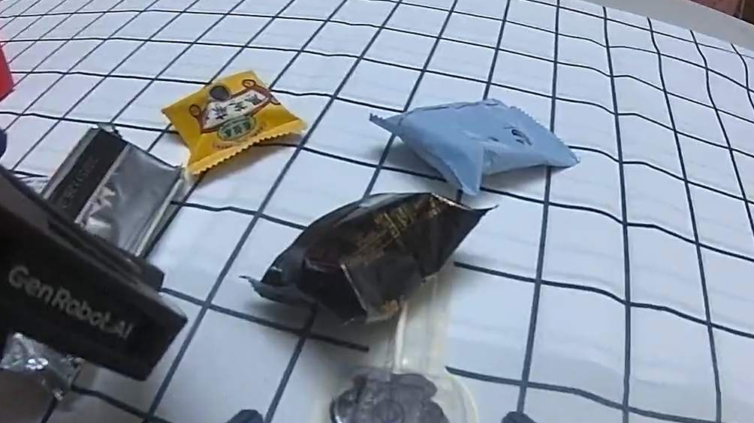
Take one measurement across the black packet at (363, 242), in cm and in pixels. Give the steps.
True size ≈ 3.6 cm
Edge pixels: (335, 210), (409, 294)
Size in the image = √((409 − 335)² + (294 − 210)²) = 112 px
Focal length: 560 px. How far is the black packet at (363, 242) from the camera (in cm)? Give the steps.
Depth = focal length × true size / size in the image = 560 × 3.6 / 112 = 18.0 cm
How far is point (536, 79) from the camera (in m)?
0.305
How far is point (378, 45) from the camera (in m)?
0.321
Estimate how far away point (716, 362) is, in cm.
18.9
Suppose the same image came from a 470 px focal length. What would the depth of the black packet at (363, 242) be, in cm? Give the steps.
Depth = focal length × true size / size in the image = 470 × 3.6 / 112 = 15.1 cm
